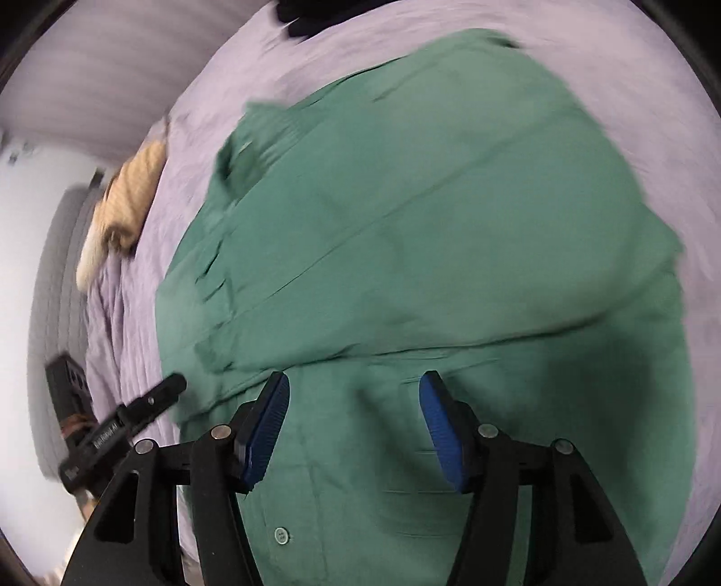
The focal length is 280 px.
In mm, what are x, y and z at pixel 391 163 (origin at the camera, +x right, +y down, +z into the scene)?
(21, -84, 147)

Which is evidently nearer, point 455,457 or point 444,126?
point 455,457

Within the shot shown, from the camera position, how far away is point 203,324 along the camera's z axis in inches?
10.08

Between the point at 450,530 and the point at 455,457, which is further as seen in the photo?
the point at 450,530

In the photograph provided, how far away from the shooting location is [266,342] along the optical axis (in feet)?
0.612

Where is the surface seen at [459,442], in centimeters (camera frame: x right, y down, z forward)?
(3.1, 4.0, 7.1)

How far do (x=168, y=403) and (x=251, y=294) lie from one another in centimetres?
11.2

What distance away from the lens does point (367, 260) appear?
0.490 ft

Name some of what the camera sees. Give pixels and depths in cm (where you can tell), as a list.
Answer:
- black garment (306, 17)
- bedspread (134, 307): 53.9 cm
- shirt (428, 235): 13.3 cm
- tan garment (131, 203): 55.4 cm

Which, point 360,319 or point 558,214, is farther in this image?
point 360,319

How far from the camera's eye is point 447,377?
12.3cm

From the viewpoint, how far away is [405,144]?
0.467 feet

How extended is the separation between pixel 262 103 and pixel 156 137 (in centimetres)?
98.2

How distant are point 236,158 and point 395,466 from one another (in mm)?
310

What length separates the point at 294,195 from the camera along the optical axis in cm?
18.4

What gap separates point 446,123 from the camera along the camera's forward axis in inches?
5.04

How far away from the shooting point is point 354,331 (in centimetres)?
15.2

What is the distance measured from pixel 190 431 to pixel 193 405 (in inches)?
1.59
